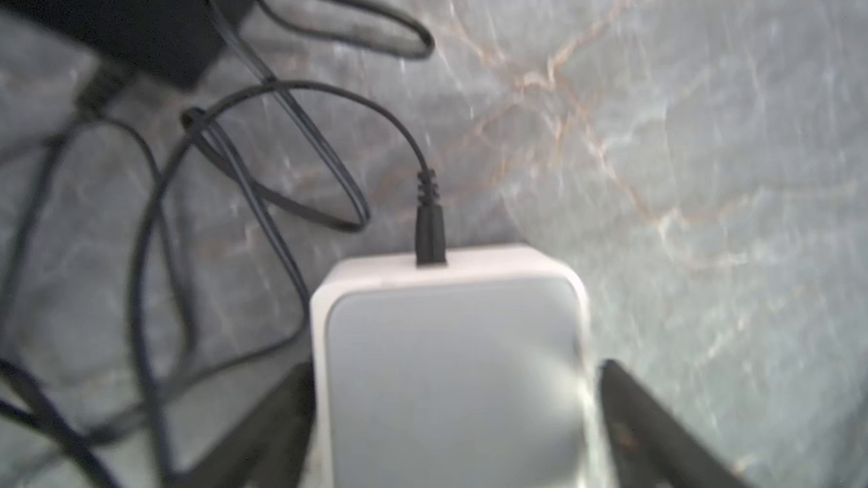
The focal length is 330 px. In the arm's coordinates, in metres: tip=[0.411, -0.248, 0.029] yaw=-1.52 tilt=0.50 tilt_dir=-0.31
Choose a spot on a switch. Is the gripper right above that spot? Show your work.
Switch: at (451, 364)
Spot straight below the gripper: (446, 386)
Gap right in the image ~ -0.001 m
Gap up in the image ~ 0.012 m
Image right, in the arm's axes = (cos(yaw), sin(yaw)) = (cos(-1.52), sin(-1.52)) = (0.051, -0.999)
Image up, in the arm's axes = (-sin(yaw), cos(yaw)) = (0.999, 0.051)
Move = gap right * image right + gap up * image up = -0.001 * (0.051, -0.999) + 0.012 * (0.999, 0.051) = (0.012, 0.002) m
New position = tip + move = (0.411, -0.248) + (0.012, 0.002) = (0.423, -0.246) m
Distance to move = sqrt(0.012**2 + 0.002**2) = 0.012 m
Lined up (within 0.02 m)? 0.012 < 0.02, so yes
